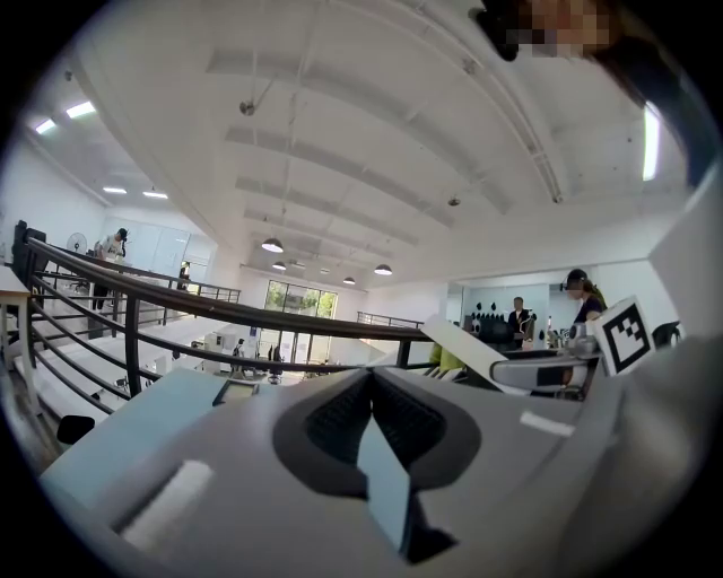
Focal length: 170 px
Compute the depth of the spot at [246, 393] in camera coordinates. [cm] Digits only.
39.9
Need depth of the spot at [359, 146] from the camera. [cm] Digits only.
247.2
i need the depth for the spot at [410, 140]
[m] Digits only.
2.138
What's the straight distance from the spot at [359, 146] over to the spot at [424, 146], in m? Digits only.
1.109
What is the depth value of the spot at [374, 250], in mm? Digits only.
5828
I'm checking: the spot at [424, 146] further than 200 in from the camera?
No
